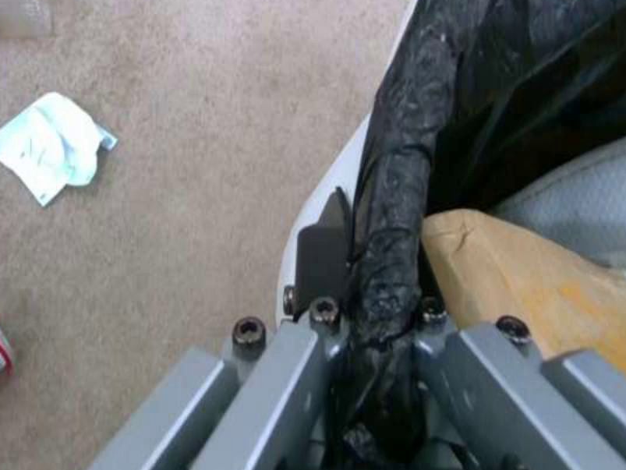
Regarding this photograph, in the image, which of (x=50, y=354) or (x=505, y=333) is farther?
(x=50, y=354)

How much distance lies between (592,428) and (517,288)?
6.0cm

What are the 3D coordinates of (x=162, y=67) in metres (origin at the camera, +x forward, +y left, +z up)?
(0.543, 0.216, 0.180)

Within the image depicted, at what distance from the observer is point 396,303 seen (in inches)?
3.90

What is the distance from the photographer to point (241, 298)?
18.01 inches

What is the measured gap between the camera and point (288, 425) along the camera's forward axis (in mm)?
74

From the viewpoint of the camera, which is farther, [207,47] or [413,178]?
[207,47]

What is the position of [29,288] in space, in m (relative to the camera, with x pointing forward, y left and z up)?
(0.406, 0.301, -0.042)

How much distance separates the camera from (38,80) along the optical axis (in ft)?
1.60

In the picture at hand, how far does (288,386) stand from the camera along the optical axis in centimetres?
7.5

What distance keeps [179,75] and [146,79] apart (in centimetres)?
4.4

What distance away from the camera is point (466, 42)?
0.12m

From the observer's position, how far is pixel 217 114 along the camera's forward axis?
1.767 feet

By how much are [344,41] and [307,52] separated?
73mm

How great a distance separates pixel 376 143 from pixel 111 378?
1.266 ft

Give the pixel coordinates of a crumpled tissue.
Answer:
(50, 146)

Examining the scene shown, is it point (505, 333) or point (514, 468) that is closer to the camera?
point (514, 468)

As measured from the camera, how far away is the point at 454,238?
12.8 centimetres
